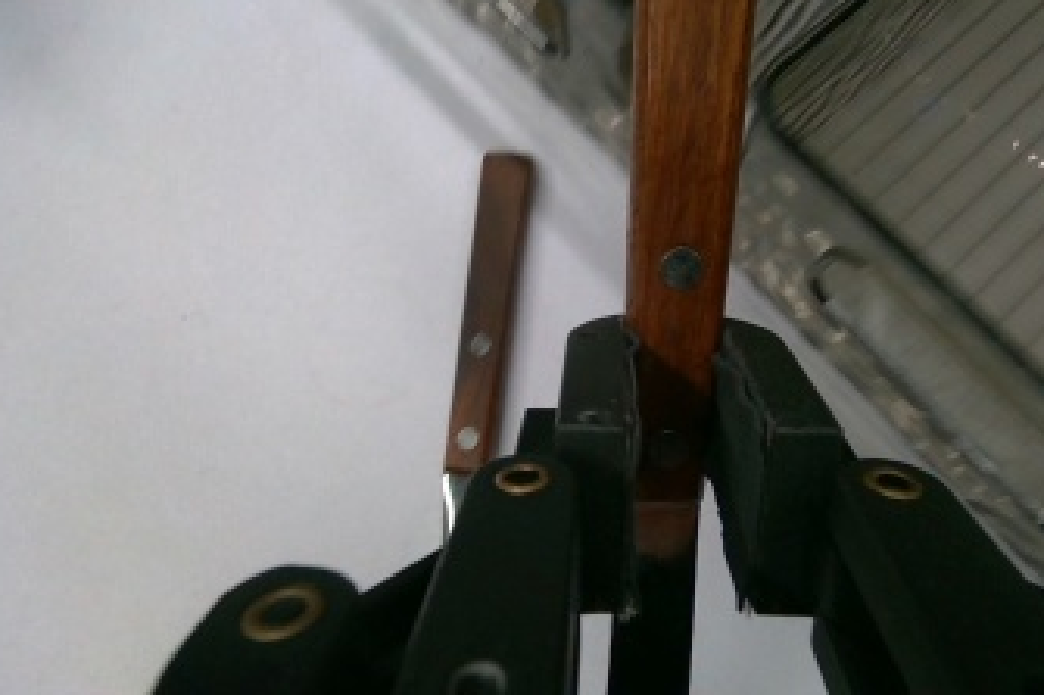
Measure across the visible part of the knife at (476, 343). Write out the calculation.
Real span: about 1.5 cm
Edges: (459, 341), (508, 347)
Span in the image = sqrt((508 - 459)^2 + (347 - 341)^2) = 49 px
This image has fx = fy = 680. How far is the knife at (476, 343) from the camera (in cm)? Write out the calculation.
Depth = focal length * real span / span in the image = 680 * 1.5 / 49 = 20.8 cm
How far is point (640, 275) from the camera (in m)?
0.089
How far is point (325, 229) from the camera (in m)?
0.214
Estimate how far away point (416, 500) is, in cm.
19.4
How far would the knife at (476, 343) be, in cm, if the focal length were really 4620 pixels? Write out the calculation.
Depth = focal length * real span / span in the image = 4620 * 1.5 / 49 = 141.4 cm
